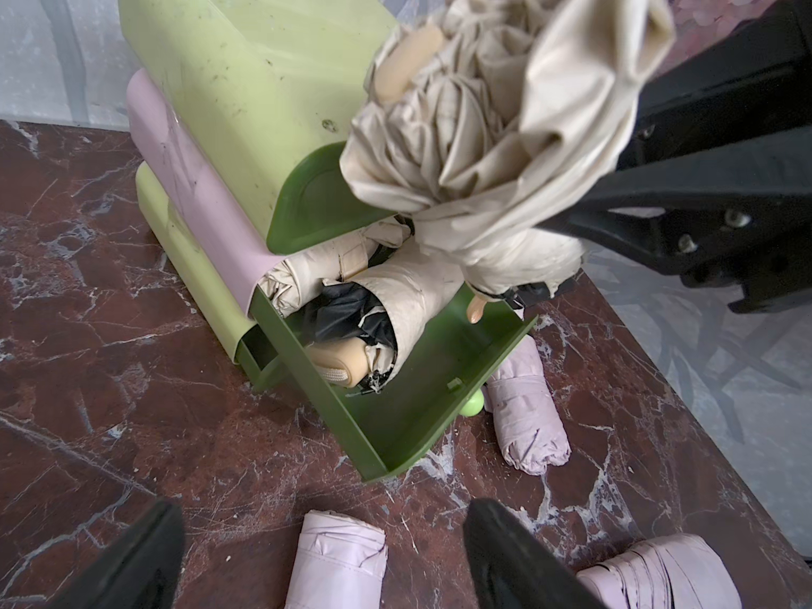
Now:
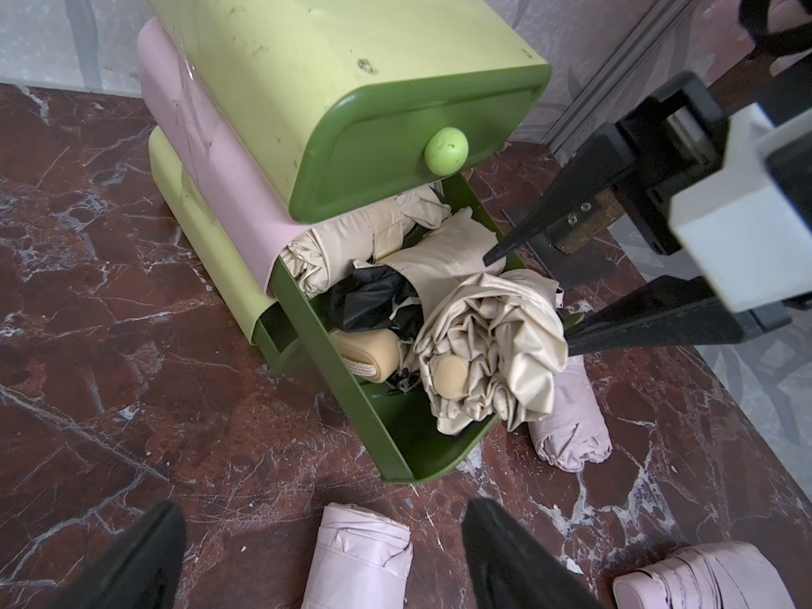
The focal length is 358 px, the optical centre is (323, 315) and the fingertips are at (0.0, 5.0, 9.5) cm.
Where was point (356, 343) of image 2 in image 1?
[328, 352]
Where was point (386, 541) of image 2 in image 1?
[361, 543]
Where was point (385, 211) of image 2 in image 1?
[353, 237]
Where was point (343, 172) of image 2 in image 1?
[314, 210]
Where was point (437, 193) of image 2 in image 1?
[397, 217]
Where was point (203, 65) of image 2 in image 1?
[189, 117]
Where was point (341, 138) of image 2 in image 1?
[310, 185]
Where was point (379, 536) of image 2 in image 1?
[355, 539]
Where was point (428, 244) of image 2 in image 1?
[391, 261]
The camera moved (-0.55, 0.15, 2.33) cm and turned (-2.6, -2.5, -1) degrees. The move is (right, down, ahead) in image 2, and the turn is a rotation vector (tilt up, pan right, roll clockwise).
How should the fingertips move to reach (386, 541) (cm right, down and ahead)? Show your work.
In image 1: (361, 543)
Lens distortion: small, but non-square pixels can throw off triangulation
Depth ≈ 23.1 cm
Right of the camera ≈ 4.0 cm
Down from the camera ≈ 13.7 cm
Offset = (right, down, depth) − fingertips = (4.0, 13.7, 23.1) − (0.0, 5.0, 9.5) = (4.0, 8.7, 13.6) cm
Between the fingers? no
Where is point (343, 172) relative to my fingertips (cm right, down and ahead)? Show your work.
In image 1: (314, 210)
Lens distortion: small
With the camera's turn undone = (314, 210) rotated by (2.6, 2.5, 1) degrees = (332, 192)
Disparity in y = 192 − 172 = 20 px
Pixels from centre = 192 − 315 = -123 px
Depth = (focal length × move down − pixels from centre × move ahead) / disparity = (358 × 0.15 − (-123) × 2.33) / 20 = (53.7 − (-286.59)) / 20 = 340.29 / 20 = 17.0 cm
Right of the camera ≈ 1.0 cm
Down from the camera ≈ -6.4 cm
Offset = (right, down, depth) − fingertips = (1.0, -6.4, 17.0) − (0.0, 5.0, 9.5) = (1.0, -11.4, 7.5) cm
Between the fingers? no
